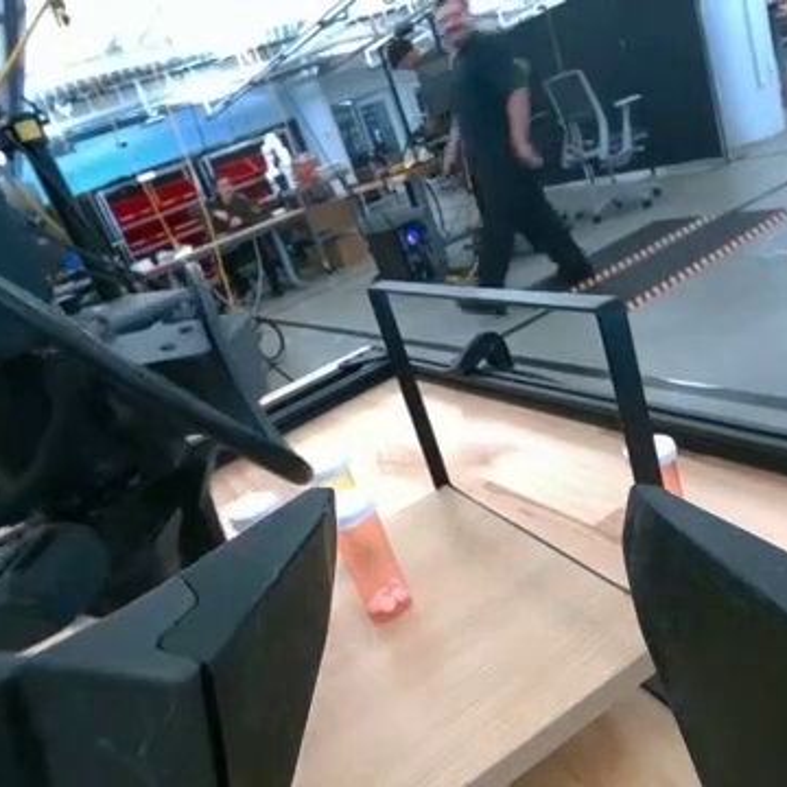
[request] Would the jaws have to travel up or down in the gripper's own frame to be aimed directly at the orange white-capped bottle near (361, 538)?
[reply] down
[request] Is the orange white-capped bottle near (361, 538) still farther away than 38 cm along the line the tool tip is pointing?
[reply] nope
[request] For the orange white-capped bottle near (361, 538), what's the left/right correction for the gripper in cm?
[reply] left 3.8 cm
